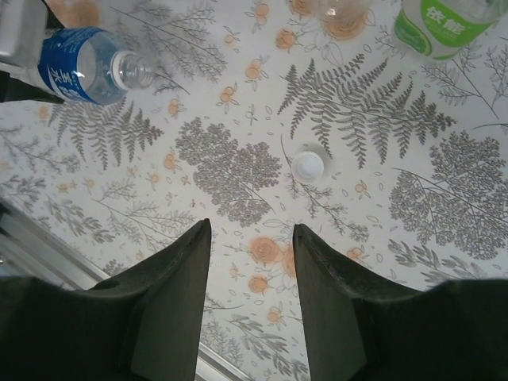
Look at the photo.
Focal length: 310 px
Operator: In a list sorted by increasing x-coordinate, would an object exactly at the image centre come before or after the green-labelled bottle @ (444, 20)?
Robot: before
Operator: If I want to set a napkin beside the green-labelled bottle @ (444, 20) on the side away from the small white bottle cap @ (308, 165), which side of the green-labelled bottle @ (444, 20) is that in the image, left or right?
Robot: right
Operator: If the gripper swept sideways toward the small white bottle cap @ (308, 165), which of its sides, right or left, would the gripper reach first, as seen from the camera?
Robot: left
